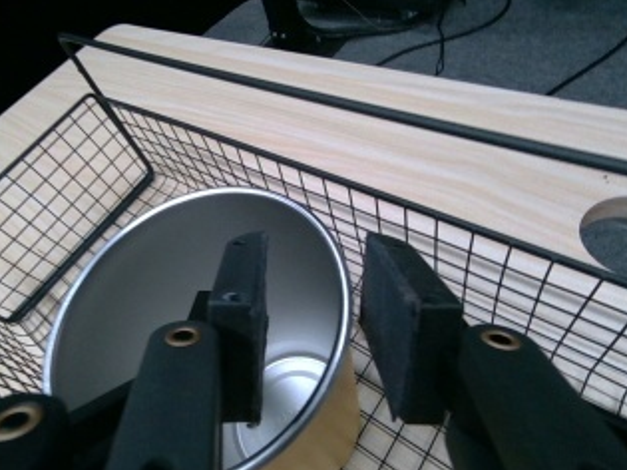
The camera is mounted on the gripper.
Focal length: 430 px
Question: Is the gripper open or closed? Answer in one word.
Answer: Open

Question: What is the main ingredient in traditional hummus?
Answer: Chickpeas

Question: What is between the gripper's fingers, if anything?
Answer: The rim of a metal container

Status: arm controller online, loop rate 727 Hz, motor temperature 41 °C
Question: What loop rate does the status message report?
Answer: The reported loop rate is 727 Hz.

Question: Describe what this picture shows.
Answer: A black gripper reaches over a cylindrical container with a silver interior, which sits in a black wire basket on a light wood-grain table.

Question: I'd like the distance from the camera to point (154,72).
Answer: 0.412 meters

